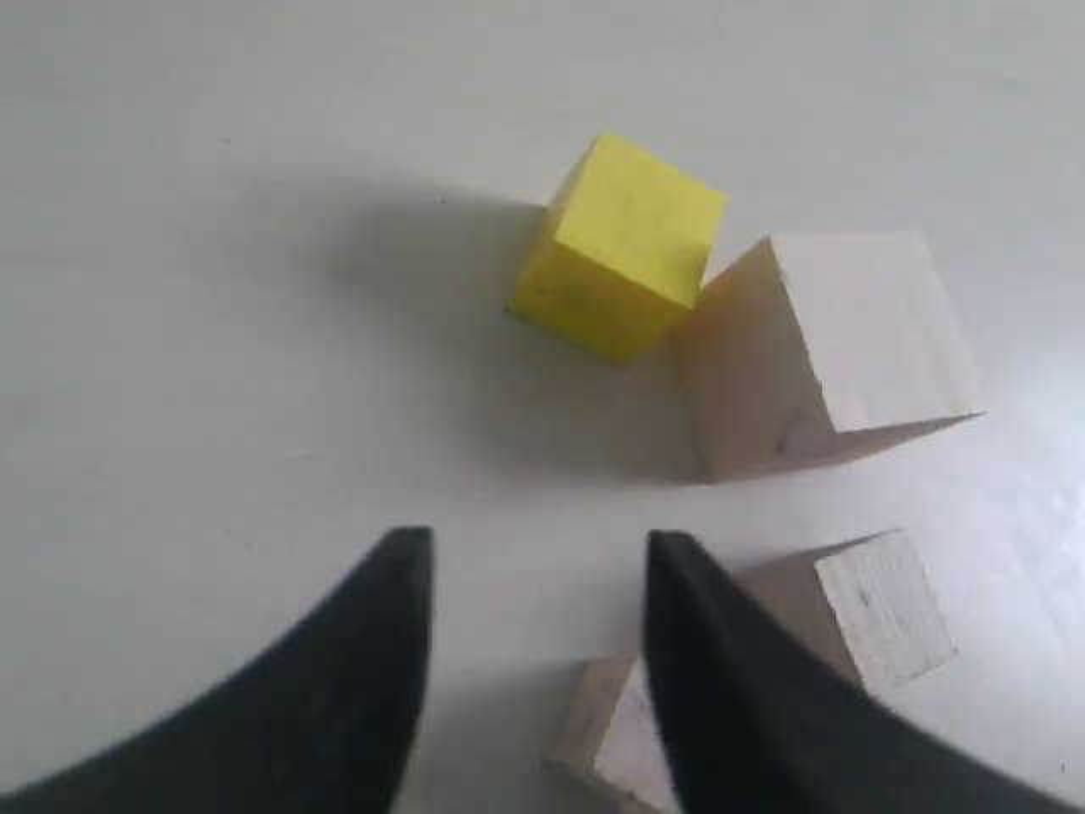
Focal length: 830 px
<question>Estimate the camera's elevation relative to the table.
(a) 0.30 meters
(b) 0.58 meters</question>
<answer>a</answer>
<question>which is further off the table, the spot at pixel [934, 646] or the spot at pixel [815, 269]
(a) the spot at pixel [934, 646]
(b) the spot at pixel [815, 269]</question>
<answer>b</answer>
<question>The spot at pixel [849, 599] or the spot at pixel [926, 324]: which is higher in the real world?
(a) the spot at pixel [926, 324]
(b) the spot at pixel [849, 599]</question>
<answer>a</answer>
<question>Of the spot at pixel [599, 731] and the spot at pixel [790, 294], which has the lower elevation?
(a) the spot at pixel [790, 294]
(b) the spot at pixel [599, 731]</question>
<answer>b</answer>
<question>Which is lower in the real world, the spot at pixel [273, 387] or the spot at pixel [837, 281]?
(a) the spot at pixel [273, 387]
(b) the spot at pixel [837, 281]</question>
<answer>a</answer>
